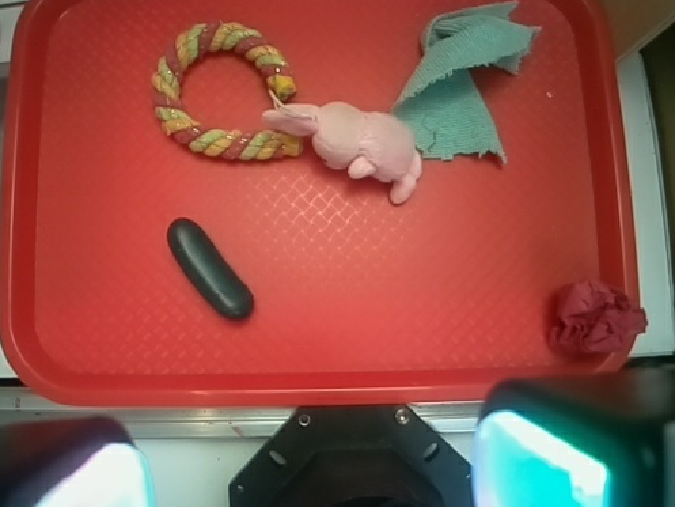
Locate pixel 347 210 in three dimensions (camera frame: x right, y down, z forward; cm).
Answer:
(0.6, -2.8, 29.4)

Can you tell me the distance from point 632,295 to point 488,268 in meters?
0.09

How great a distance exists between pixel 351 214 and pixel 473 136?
0.315 ft

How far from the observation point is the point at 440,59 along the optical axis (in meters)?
0.28

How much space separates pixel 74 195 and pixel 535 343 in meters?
0.32

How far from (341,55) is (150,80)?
130mm

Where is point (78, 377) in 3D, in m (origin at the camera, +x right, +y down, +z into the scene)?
(-0.163, 0.077, 0.265)

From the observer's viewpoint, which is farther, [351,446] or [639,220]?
[639,220]

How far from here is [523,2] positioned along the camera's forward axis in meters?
0.33

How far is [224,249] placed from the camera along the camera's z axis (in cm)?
28.4

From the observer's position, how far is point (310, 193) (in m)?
0.29

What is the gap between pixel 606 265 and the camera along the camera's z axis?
0.30 metres

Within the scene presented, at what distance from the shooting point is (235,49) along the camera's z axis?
0.29 metres

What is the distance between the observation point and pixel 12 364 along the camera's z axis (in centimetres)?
25.3

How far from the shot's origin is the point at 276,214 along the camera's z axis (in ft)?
0.95

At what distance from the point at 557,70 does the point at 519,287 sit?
160 mm

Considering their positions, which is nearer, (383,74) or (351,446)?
(351,446)

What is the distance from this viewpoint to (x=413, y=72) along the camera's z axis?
29.5 centimetres

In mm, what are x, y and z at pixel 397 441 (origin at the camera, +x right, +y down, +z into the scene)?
(36, 112, 261)

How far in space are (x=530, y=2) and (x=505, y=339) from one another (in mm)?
245
